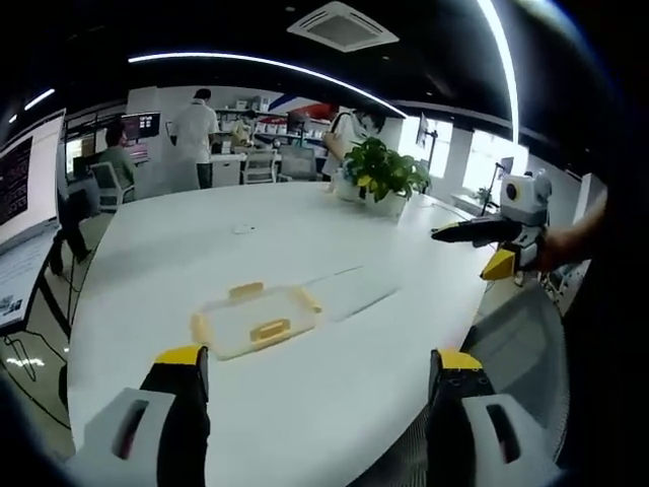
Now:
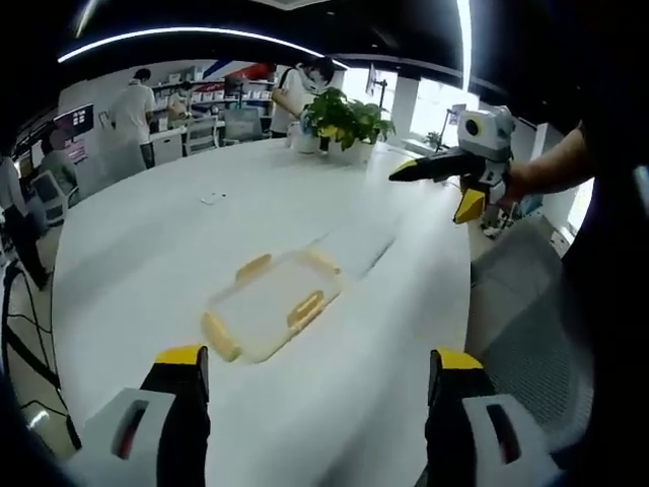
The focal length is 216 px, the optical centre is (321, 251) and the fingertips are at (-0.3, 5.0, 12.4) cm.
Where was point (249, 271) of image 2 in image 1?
[242, 293]
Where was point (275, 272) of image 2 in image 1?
[266, 299]
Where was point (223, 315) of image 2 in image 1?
[210, 320]
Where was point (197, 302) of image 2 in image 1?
[196, 306]
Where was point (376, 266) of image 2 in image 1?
[359, 313]
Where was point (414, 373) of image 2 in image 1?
[365, 408]
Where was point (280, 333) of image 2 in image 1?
[246, 345]
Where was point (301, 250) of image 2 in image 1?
[295, 286]
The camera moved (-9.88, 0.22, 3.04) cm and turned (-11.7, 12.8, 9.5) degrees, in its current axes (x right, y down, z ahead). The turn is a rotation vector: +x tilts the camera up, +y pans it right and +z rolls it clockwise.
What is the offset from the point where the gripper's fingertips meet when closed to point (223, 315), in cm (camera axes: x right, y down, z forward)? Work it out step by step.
Match in image 1: (210, 320)
Lens distortion: too large to triangulate
Depth by eye ≈ 24.1 cm
Right of the camera ≈ -12.2 cm
Down from the camera ≈ 8.0 cm
Offset = (right, down, depth) - fingertips = (-12.2, 8.0, 24.1) - (-0.3, 5.0, 12.4) = (-11.9, 3.0, 11.7) cm
Would the fingertips close on that exact spot? no
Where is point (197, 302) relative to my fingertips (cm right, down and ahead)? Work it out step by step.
Match in image 1: (196, 306)
Lens distortion: too large to triangulate
Depth by eye ≈ 24.6 cm
Right of the camera ≈ -16.5 cm
Down from the camera ≈ 6.9 cm
Offset = (right, down, depth) - fingertips = (-16.5, 6.9, 24.6) - (-0.3, 5.0, 12.4) = (-16.2, 1.9, 12.2) cm
Would the fingertips close on that exact spot? no
